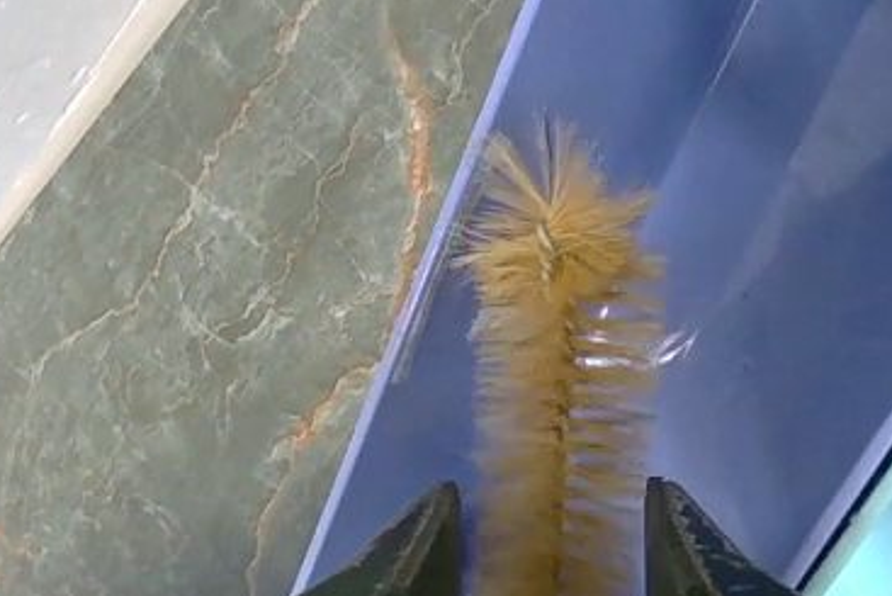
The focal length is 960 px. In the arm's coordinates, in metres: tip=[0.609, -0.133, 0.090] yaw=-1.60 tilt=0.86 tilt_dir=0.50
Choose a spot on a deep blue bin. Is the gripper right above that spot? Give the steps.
Deep blue bin: pixel (859, 62)
Spot straight below the gripper: (552, 502)
Error right in the picture: about 0.030 m
Error up in the picture: about 0.073 m
Picture right, in the arm's axes = (cos(yaw), sin(yaw)) = (cos(-1.60), sin(-1.60)) = (-0.029, -1.000)
Picture up, in the arm's axes = (-sin(yaw), cos(yaw)) = (1.000, -0.029)
Move = error right * picture right + error up * picture up = 0.030 * (-0.029, -1.000) + 0.073 * (1.000, -0.029) = (0.072, -0.032) m
New position = tip + move = (0.609, -0.133) + (0.072, -0.032) = (0.681, -0.165) m
Length of the move = sqrt(0.072^2 + (-0.032)^2) = 0.079 m
Lined up (within 0.02 m)? 0.079 >= 0.02, so no
